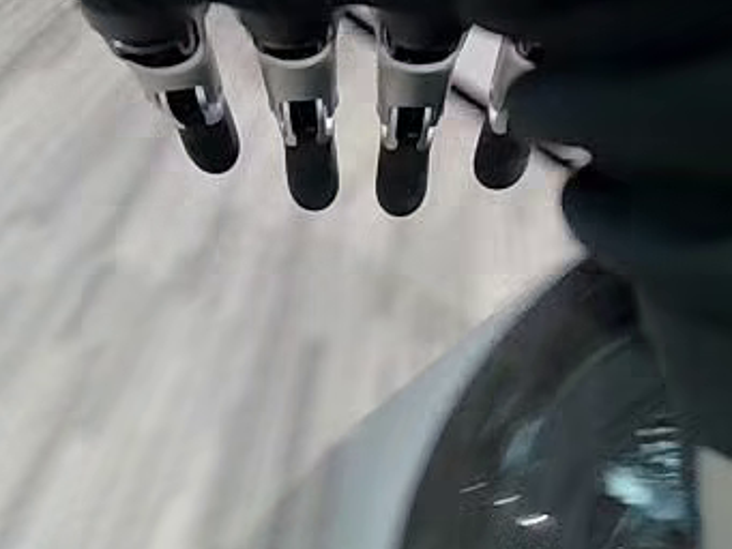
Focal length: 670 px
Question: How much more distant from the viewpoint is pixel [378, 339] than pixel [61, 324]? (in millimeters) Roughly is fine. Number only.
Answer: 253

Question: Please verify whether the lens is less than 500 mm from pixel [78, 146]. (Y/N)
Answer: N

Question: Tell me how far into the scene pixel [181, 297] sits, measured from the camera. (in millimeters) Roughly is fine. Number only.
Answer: 787

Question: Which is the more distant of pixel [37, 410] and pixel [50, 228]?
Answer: pixel [50, 228]

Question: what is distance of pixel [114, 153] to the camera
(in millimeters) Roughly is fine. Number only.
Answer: 862

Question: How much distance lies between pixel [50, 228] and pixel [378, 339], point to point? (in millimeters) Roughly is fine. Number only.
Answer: 440

